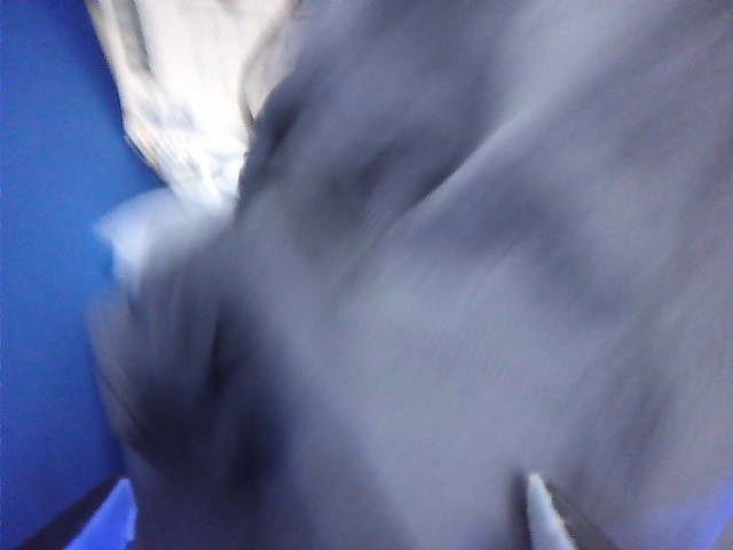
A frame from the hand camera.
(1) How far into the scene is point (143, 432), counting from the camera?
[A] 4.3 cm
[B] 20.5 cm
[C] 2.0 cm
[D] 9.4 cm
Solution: [B] 20.5 cm
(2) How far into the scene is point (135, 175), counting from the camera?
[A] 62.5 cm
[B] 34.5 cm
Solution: [B] 34.5 cm
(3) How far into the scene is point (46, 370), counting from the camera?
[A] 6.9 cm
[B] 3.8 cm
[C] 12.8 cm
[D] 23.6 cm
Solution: [D] 23.6 cm
